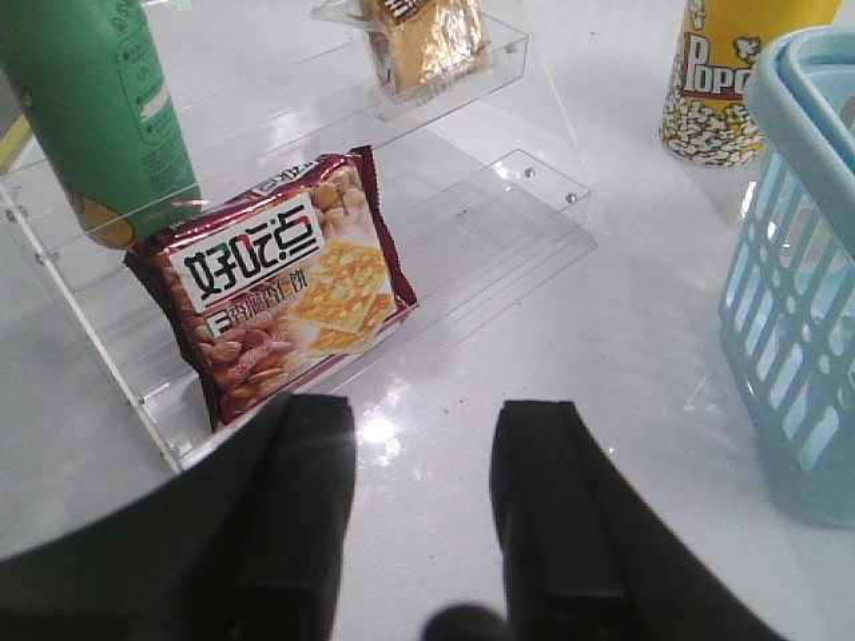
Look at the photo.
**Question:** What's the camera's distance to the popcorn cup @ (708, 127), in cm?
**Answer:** approximately 55.1 centimetres

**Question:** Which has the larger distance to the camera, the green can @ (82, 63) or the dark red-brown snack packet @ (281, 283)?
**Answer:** the dark red-brown snack packet

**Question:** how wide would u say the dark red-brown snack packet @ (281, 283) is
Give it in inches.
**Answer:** approximately 5.4 inches

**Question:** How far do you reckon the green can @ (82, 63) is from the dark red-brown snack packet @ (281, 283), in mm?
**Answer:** approximately 140 millimetres

